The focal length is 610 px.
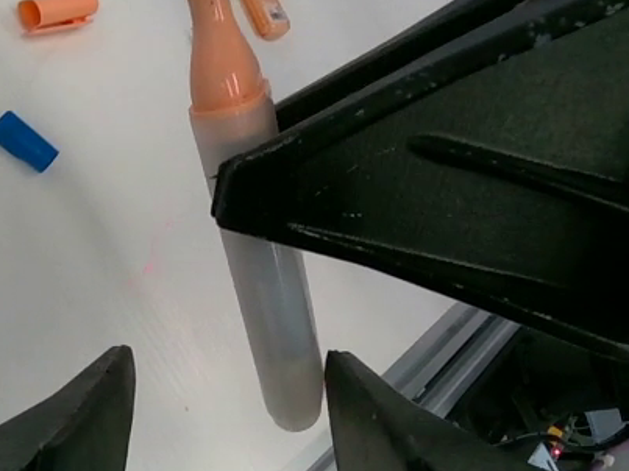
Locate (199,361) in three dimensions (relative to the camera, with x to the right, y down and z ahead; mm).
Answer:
(-62, 68, 320)

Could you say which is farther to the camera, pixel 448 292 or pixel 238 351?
pixel 238 351

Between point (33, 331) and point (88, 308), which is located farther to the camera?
point (88, 308)

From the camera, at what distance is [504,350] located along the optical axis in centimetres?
48.9

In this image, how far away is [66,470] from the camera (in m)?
0.087

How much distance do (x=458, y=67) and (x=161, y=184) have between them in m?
0.268

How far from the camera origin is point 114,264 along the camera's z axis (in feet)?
1.011

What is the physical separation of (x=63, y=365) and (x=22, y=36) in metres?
0.179

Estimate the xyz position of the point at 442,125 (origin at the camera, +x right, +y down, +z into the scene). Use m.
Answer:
(0.020, -0.018, 0.104)

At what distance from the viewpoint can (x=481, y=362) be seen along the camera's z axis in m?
0.471

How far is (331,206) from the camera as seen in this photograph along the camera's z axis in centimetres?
10.9

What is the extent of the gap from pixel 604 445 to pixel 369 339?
0.888ft

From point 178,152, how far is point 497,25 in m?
0.281

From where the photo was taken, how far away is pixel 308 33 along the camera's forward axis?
0.479 metres

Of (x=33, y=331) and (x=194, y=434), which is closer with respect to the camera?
(x=33, y=331)

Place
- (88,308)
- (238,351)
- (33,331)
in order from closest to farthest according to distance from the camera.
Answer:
(33,331) → (88,308) → (238,351)

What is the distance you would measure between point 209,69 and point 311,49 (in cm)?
38.4

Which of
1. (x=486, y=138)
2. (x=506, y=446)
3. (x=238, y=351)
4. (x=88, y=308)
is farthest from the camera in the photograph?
(x=506, y=446)

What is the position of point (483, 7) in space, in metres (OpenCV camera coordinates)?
(0.032, -0.043, 0.125)

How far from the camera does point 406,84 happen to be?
0.101 m

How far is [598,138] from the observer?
0.344 ft

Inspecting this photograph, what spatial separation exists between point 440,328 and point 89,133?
0.937 feet

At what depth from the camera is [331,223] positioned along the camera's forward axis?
110 millimetres
